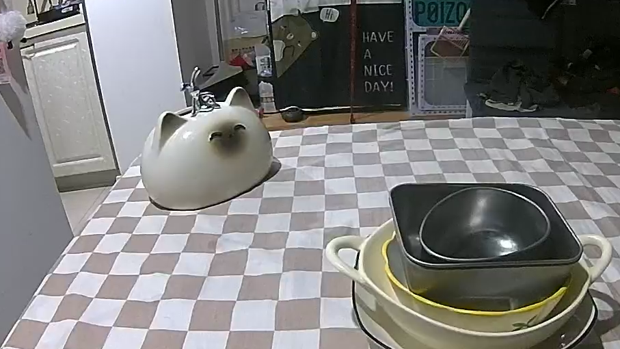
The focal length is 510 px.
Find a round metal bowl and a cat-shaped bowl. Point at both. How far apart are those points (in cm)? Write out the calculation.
Round metal bowl: at (480, 221), depth ~ 41.6 cm
Cat-shaped bowl: at (199, 159), depth ~ 58.3 cm
Difference across the image ~ 30.6 cm
Depth difference = 58.3 - 41.6 = 16.7 cm
Distance = sqrt(difference across the image**2 + depth difference**2) = sqrt(30.6**2 + 16.7**2) = 34.9 cm
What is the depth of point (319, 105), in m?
2.34
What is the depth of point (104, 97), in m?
2.14
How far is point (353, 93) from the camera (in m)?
2.31
